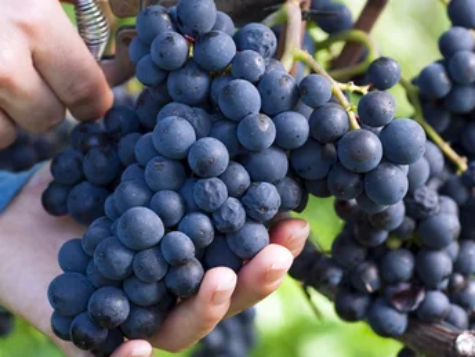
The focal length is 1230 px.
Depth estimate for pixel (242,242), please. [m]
0.52 m
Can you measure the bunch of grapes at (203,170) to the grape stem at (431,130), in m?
0.13 m
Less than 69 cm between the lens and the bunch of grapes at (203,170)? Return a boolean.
true
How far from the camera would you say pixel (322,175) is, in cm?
53 cm
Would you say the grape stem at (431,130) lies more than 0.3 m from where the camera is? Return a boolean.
true
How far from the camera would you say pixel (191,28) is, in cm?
54 cm
